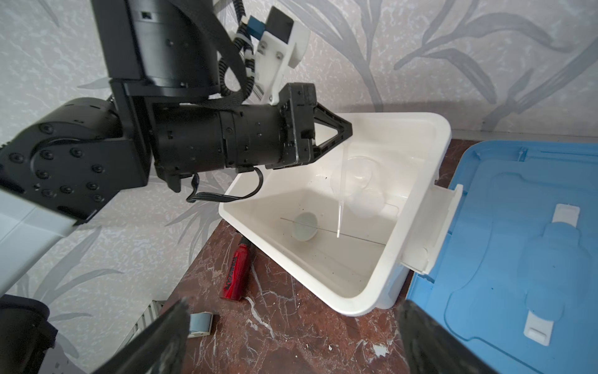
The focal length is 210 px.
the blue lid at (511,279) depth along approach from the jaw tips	4.8 inches
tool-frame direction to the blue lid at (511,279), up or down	down
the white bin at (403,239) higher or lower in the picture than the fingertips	higher
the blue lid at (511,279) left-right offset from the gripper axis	right by 11.0 inches
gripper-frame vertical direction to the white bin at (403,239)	down
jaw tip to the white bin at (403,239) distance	5.9 inches
